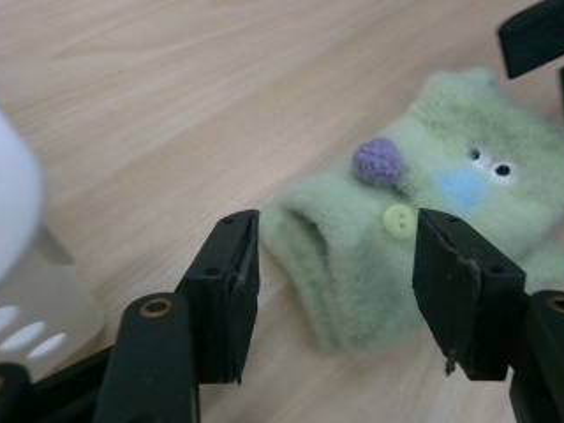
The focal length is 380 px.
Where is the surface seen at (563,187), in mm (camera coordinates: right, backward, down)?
(110, -141, -9)

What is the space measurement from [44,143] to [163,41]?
7.9 cm

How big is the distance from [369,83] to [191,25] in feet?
0.329

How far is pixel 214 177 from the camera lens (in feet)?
0.532

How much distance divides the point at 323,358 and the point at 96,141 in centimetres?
12.5

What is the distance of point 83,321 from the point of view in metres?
0.110

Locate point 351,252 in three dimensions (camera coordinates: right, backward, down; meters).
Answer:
(0.023, -0.126, 0.014)

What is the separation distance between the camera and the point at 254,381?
0.412 feet

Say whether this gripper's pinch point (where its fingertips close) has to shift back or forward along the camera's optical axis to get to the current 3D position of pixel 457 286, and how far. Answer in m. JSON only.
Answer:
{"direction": "back", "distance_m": 0.038}

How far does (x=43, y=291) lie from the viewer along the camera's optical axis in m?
0.081

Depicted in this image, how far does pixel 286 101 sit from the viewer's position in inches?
7.47

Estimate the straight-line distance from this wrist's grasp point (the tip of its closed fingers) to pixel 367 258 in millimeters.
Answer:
21

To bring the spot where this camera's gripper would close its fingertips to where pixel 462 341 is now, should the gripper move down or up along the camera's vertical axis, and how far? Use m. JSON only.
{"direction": "down", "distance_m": 0.018}

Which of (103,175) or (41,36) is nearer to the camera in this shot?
(103,175)

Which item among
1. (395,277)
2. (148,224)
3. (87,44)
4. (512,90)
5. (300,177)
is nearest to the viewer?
(395,277)

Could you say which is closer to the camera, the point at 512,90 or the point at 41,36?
the point at 41,36

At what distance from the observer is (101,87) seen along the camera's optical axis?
17.7 cm

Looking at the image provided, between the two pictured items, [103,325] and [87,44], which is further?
[87,44]

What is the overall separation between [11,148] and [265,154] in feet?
0.381

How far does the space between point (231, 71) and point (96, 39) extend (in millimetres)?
66

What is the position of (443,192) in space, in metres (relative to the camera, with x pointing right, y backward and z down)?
(0.061, -0.139, -0.007)

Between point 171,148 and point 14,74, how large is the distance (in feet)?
0.253

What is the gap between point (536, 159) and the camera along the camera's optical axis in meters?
0.145

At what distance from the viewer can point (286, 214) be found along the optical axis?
146mm

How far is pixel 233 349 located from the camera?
2.92 inches

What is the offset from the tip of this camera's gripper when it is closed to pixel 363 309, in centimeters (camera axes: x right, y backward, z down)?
(1.0, -1.2, 2.5)

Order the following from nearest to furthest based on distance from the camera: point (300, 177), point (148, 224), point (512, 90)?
point (148, 224)
point (300, 177)
point (512, 90)
